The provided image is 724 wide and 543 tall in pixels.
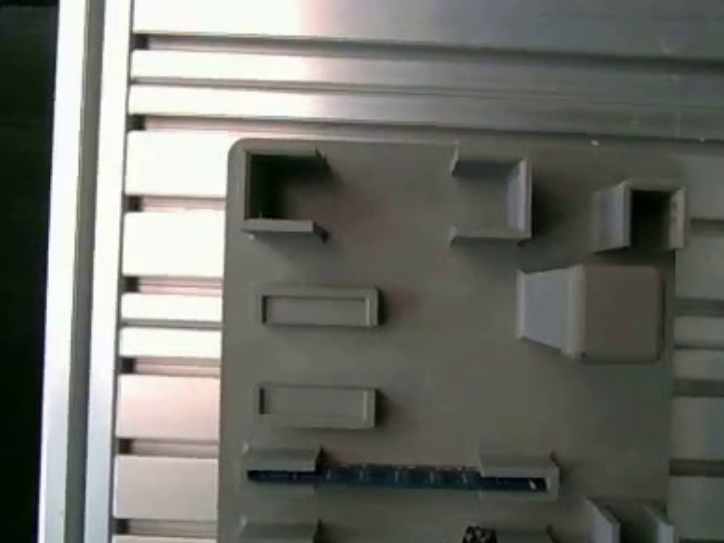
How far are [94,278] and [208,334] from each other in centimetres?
6.3

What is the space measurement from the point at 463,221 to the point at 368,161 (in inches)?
2.13

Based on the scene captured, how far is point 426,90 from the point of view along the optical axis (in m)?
0.364

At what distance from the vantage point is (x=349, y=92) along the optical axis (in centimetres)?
36.7

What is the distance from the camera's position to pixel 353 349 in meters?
0.356

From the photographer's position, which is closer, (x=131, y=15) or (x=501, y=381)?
(x=501, y=381)

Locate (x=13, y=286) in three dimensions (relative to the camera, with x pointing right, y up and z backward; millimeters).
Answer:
(-564, -25, -1230)

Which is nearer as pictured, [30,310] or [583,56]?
[583,56]

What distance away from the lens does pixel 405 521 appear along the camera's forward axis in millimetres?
353

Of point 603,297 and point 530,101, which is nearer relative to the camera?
point 603,297

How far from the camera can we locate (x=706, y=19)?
14.10 inches

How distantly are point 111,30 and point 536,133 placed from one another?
21.6 cm

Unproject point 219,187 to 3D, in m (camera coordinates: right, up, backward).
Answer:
(-0.070, 0.041, -0.369)

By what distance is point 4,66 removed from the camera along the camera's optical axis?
4.084 feet

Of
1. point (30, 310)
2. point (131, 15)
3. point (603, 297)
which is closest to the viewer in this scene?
point (603, 297)

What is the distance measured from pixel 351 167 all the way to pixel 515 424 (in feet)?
0.483

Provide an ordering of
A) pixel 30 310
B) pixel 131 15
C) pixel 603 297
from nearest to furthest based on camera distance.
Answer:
pixel 603 297 → pixel 131 15 → pixel 30 310

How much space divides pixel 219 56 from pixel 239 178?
3.29 inches

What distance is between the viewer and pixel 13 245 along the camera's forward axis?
4.045ft

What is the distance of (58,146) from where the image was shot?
37.2 cm

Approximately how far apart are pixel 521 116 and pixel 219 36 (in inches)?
6.07

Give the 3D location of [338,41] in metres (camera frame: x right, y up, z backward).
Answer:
(-0.011, 0.113, -0.368)

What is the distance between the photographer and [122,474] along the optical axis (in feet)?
1.207
